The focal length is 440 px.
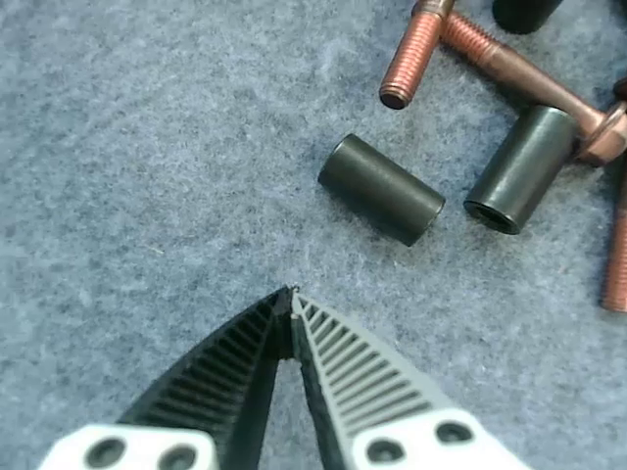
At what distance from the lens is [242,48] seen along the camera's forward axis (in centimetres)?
14.3

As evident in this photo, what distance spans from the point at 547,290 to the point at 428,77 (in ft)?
0.240

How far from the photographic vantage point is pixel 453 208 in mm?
134

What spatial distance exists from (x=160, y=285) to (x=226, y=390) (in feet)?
0.190

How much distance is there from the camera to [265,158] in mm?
139

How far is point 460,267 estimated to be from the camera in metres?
0.132

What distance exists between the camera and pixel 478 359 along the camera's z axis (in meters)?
0.129

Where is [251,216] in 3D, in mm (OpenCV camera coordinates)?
(-19, -6, 137)

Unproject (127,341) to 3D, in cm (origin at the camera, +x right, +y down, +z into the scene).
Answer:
(-5.7, 3.3, 13.7)

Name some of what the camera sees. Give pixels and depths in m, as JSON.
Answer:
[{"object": "copper bolt", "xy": [519, 73], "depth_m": 0.127}]

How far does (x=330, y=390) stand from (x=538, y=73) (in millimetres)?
104

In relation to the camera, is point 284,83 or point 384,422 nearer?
point 384,422

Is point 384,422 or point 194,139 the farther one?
point 194,139

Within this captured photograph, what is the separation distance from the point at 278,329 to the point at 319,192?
0.044 m

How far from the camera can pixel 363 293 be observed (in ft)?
0.436

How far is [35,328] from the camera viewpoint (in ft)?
0.456

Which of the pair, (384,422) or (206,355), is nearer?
(384,422)

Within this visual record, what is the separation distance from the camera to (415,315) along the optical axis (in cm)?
13.1
